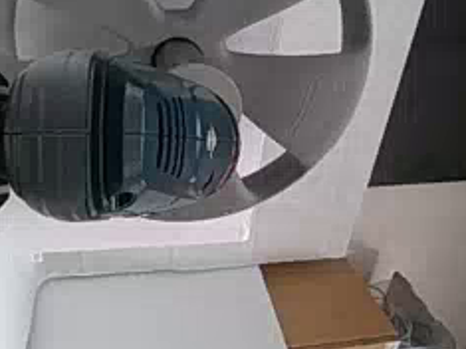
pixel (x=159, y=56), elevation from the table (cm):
6.1
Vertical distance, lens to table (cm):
38.1
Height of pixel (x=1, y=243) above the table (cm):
0.0
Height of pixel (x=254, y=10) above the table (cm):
7.9
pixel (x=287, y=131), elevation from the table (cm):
8.5
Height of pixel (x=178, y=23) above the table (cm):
5.9
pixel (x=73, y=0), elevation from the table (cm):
7.1
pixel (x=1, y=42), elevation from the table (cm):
5.4
